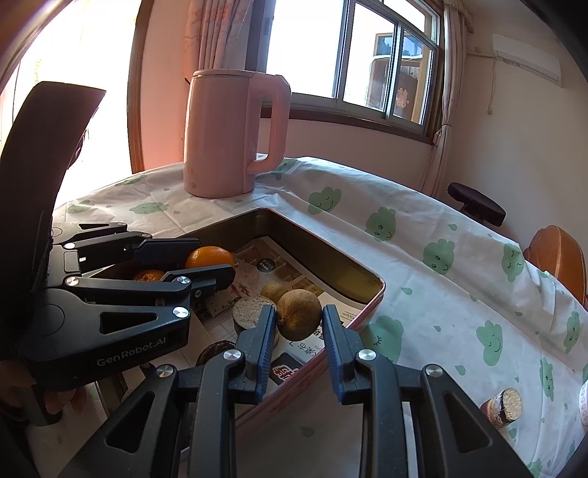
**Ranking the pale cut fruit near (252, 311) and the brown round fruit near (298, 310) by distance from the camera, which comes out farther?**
the pale cut fruit

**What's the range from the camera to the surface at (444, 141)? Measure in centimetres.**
approximately 156.2 cm

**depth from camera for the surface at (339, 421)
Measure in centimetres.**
approximately 11.4 cm

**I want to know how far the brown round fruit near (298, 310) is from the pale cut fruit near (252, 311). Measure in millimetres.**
approximately 46 mm

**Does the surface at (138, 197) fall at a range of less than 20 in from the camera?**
yes

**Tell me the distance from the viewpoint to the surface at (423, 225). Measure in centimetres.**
approximately 26.9 cm

